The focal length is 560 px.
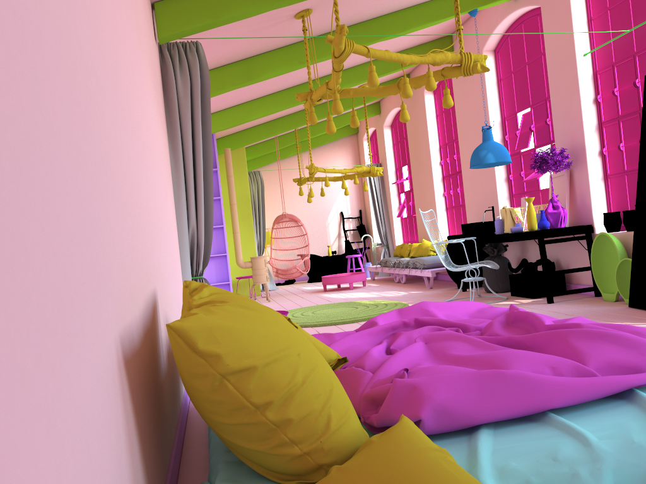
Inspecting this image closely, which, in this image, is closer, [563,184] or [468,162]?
[563,184]

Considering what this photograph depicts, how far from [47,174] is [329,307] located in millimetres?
6813

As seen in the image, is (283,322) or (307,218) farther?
(307,218)

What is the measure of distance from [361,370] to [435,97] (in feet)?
30.0

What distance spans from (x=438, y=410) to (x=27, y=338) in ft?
4.58

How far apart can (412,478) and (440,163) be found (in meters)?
9.69

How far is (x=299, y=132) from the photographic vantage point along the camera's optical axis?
12.8m

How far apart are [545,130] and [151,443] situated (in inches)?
272

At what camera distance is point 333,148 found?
1519cm

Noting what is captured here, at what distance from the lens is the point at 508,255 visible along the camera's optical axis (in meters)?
8.20

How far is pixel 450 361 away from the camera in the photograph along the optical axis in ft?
7.74

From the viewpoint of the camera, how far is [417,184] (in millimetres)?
11398

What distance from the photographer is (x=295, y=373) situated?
165cm

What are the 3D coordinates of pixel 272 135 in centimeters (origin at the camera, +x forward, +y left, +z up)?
(1064, 95, 216)

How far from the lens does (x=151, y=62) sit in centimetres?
367

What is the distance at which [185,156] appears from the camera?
4656 millimetres

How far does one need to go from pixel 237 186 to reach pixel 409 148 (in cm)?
364

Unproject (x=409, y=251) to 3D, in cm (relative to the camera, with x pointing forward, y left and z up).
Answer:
(1108, -171, -5)

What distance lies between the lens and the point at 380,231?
1351 centimetres

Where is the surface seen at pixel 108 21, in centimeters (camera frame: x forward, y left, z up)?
(187, 72, 76)

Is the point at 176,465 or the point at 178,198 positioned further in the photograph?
the point at 178,198

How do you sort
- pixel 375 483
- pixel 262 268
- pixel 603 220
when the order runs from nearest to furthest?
pixel 375 483
pixel 603 220
pixel 262 268

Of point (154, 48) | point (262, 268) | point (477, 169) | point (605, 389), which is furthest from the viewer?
point (262, 268)
